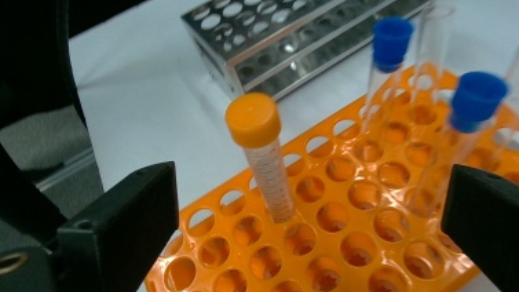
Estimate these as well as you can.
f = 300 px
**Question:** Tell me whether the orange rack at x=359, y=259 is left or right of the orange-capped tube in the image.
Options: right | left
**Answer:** right

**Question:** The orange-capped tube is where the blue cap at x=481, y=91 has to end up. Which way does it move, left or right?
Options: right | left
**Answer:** left

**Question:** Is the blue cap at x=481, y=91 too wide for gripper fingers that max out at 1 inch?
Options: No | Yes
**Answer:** No

